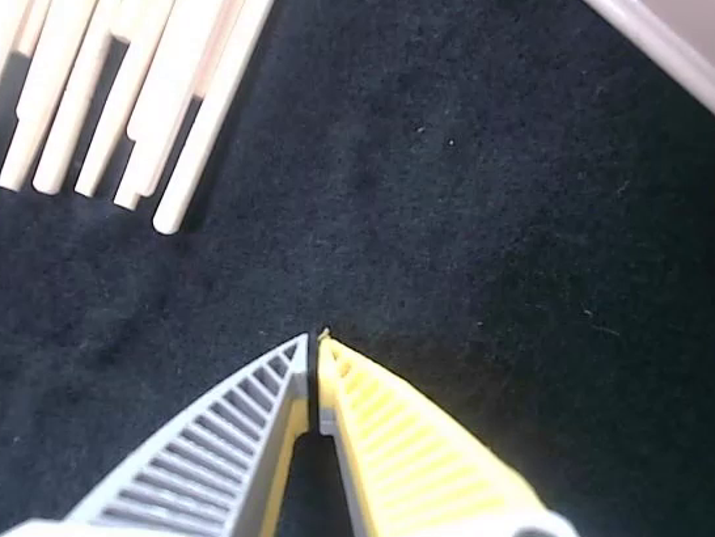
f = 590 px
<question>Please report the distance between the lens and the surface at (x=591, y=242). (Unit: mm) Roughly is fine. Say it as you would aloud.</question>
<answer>one hundred forty-three millimetres</answer>
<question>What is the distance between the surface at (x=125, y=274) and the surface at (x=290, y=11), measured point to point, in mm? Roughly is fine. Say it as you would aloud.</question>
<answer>eighty-three millimetres</answer>
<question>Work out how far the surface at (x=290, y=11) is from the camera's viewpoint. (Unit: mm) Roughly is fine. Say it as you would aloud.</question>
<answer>one hundred fifty-three millimetres</answer>
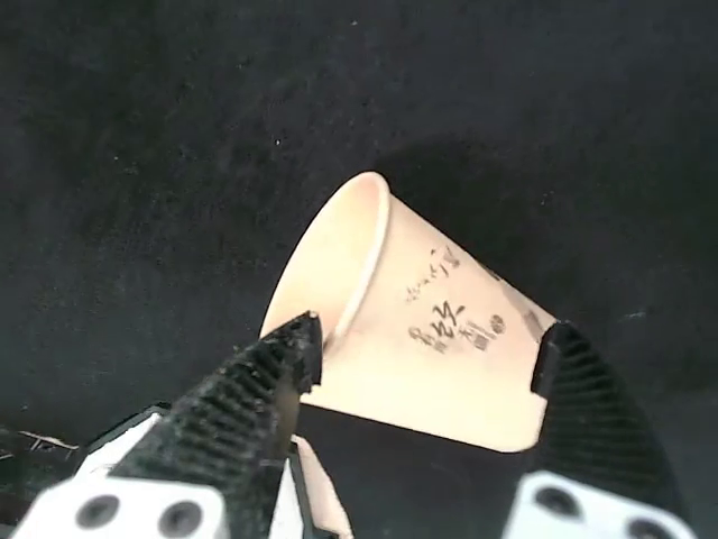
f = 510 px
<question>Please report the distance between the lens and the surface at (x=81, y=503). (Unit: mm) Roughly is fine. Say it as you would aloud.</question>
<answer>seventy-six millimetres</answer>
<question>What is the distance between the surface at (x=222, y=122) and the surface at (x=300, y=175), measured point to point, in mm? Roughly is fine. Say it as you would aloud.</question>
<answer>thirty-one millimetres</answer>
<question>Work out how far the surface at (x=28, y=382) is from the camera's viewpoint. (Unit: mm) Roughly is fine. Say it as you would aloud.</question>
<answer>two hundred twenty-five millimetres</answer>
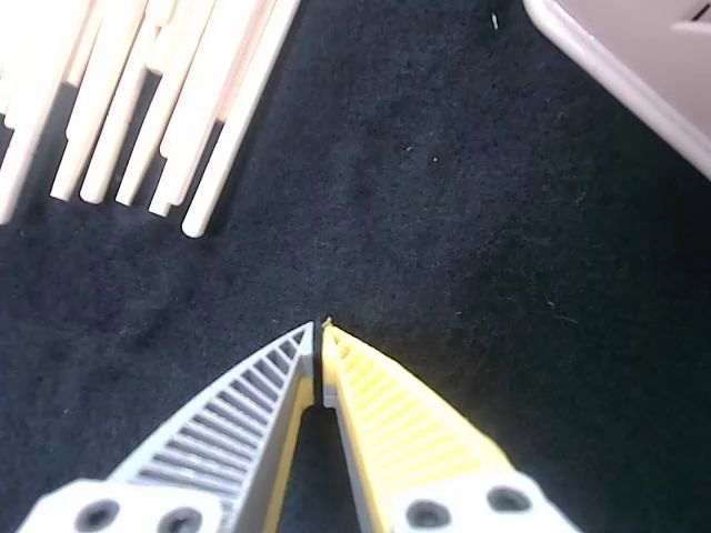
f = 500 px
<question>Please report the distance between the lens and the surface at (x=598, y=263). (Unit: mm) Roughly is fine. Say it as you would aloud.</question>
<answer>one hundred forty-one millimetres</answer>
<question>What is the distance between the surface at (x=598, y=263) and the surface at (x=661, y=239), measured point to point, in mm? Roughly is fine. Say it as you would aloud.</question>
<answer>eighteen millimetres</answer>
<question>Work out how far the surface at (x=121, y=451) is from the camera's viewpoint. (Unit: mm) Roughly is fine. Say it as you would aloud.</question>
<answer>one hundred fifty-six millimetres</answer>
